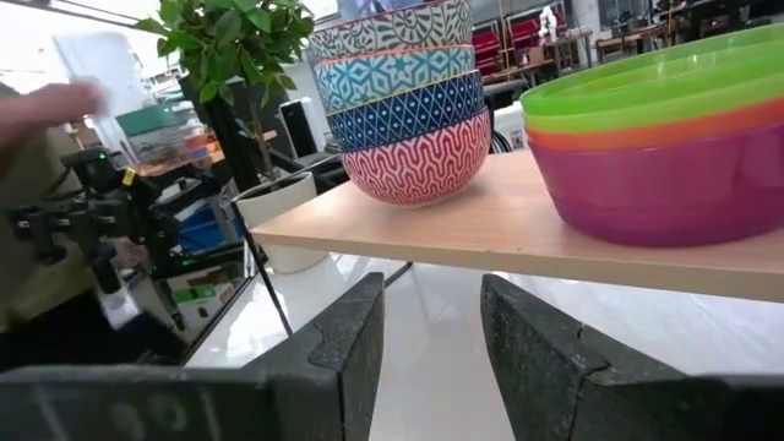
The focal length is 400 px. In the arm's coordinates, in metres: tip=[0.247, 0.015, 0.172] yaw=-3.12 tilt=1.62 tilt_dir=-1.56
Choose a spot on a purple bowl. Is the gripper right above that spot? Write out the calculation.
Purple bowl: at (669, 184)
Where the gripper would land: below the picture
Error right in the picture ≈ 0.100 m
Error up in the picture ≈ 0.056 m
Picture right, in the arm's axes = (cos(yaw), sin(yaw)) = (cos(-3.12), sin(-3.12)) = (-1.000, -0.022)
Picture up, in the arm's axes = (-sin(yaw), cos(yaw)) = (0.022, -1.000)
Move = error right · picture right + error up · picture up = 0.100 · (-1.000, -0.022) + 0.056 · (0.022, -1.000) = (-0.099, -0.058) m
Target = tip + move = (0.247, 0.015) + (-0.099, -0.058) = (0.148, -0.043) m
Distance to move = √((-0.099)² + (-0.058)²) = 0.115 m
Lined up (within 0.02 m)? 0.115 ≥ 0.02, so no
